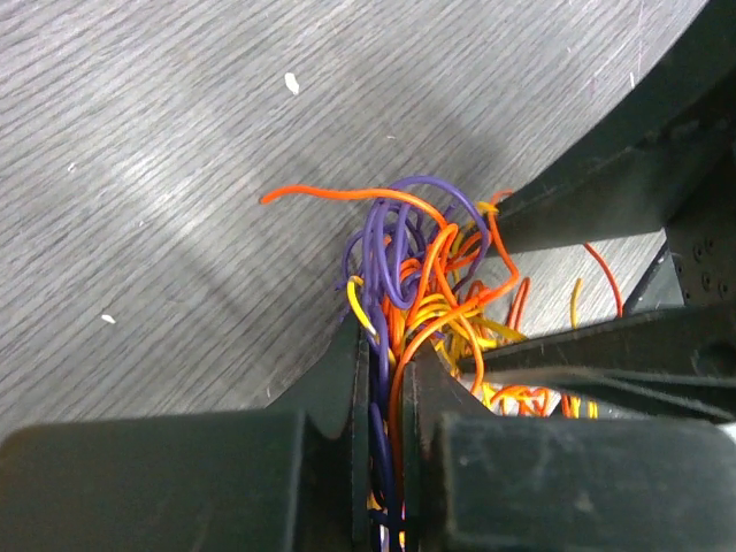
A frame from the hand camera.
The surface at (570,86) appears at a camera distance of 21.5 cm.
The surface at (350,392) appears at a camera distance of 9.1 cm.
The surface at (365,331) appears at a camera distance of 12.5 cm.
